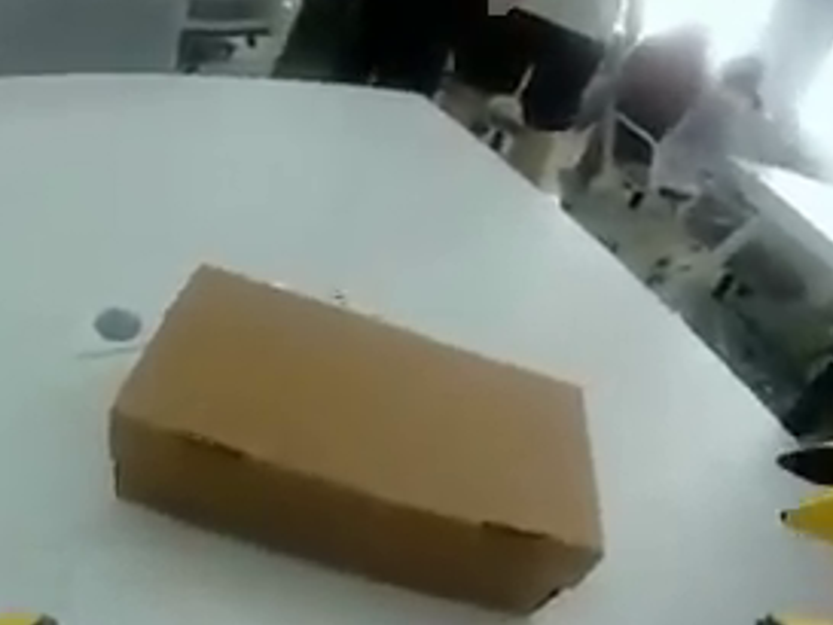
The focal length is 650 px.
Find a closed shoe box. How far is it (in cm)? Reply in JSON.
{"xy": [355, 434], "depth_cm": 37.6}
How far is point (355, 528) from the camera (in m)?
0.370
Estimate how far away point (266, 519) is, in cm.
37.6
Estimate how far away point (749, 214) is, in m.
2.221
